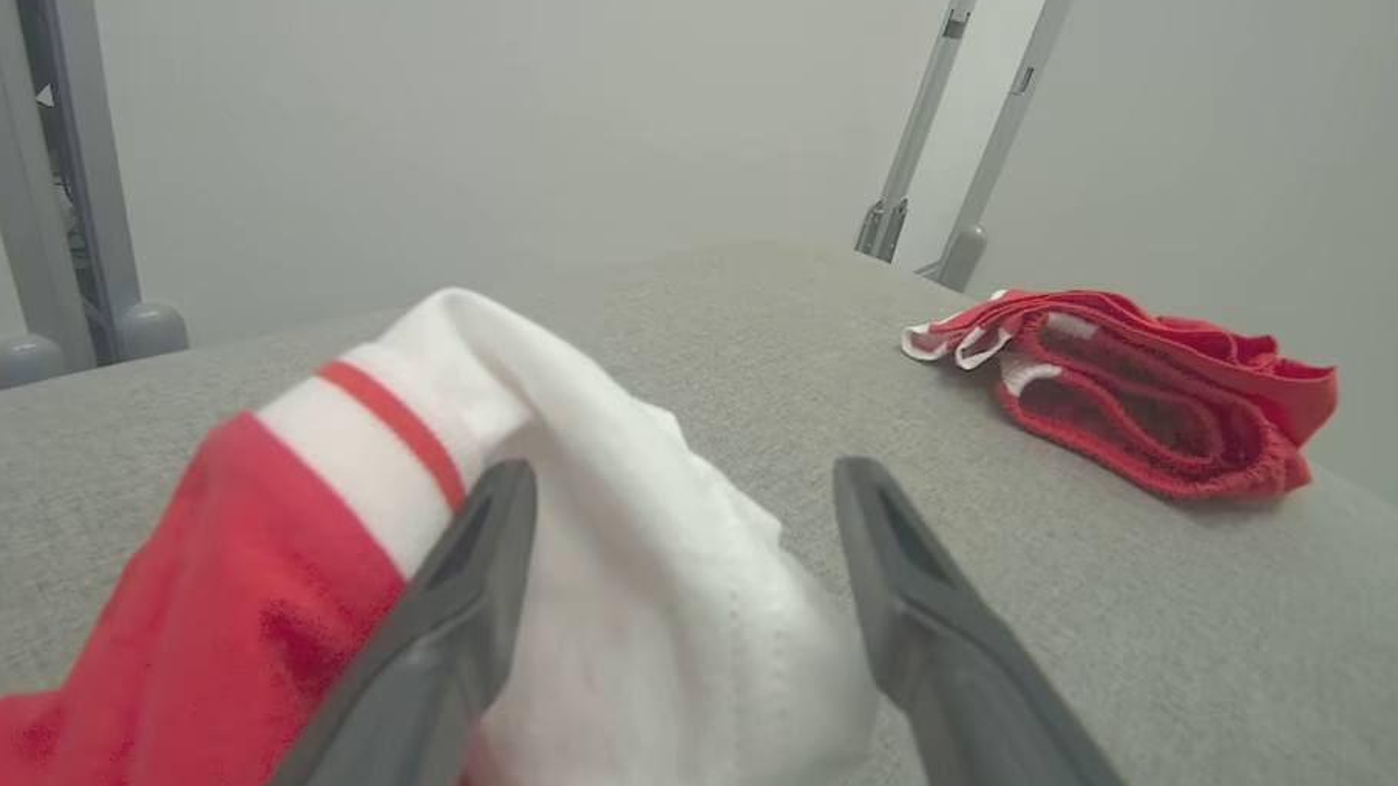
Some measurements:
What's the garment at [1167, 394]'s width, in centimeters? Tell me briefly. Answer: The garment at [1167, 394] measures 6.6 cm across.
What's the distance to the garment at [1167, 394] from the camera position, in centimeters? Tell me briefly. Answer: The garment at [1167, 394] sits 30.1 cm from the camera.
